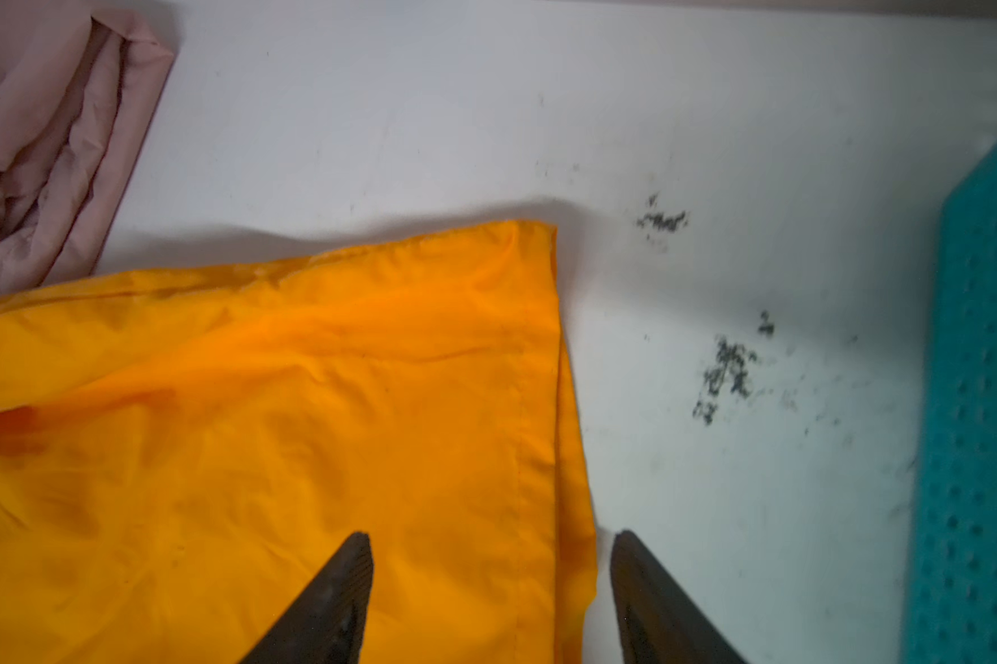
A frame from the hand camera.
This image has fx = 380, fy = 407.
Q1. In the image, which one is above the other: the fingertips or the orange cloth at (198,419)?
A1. the orange cloth at (198,419)

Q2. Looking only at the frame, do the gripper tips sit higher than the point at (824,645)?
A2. yes

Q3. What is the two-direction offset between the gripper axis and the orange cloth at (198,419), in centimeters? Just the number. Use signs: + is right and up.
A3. -20.2, -8.3

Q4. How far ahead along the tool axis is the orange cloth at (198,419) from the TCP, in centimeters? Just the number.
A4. 15.1

